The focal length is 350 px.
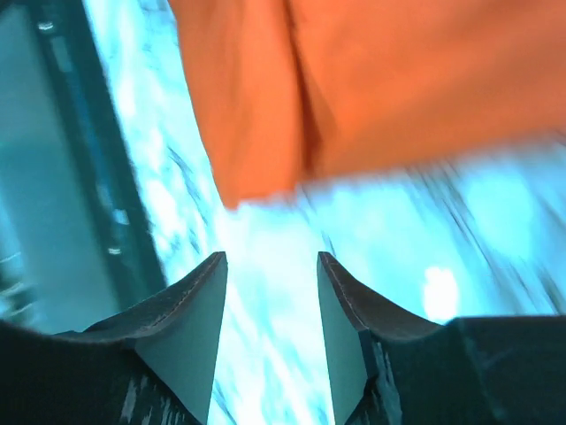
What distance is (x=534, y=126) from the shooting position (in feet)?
0.453

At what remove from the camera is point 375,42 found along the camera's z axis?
0.153 m

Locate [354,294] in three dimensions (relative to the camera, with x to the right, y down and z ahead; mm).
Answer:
(19, 22, 96)

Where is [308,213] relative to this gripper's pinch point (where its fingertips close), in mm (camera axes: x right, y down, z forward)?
(20, -20, 67)

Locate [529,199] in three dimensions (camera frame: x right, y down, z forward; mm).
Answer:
(103, -6, 145)

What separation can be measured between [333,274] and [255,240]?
0.141m

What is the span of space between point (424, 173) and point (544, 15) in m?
0.073

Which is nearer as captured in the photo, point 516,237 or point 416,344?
point 416,344

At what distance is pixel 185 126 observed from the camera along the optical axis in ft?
0.867

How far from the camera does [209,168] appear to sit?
0.854 feet

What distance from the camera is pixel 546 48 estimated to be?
0.130 meters

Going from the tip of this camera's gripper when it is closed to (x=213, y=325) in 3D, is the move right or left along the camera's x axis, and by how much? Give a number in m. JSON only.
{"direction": "left", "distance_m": 0.019}

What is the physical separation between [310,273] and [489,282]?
10.3 centimetres

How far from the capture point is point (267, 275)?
0.826 feet

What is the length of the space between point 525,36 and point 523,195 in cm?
6.3

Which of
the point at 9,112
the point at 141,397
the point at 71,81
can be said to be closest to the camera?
the point at 141,397

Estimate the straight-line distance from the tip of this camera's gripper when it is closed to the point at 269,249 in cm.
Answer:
9.5

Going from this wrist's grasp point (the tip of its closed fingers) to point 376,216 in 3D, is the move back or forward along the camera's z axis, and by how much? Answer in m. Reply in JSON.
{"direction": "forward", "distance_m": 0.040}

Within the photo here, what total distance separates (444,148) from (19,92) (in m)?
0.506

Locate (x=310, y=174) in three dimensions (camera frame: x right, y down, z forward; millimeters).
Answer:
(14, -22, 195)

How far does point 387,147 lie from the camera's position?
17.1 cm

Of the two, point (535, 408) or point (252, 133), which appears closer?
point (535, 408)

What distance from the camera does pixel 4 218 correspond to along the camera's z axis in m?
0.611

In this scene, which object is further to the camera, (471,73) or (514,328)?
(471,73)

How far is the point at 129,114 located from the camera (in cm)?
30.5

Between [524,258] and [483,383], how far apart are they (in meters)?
0.150

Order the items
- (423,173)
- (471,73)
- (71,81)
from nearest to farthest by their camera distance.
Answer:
(471,73), (423,173), (71,81)
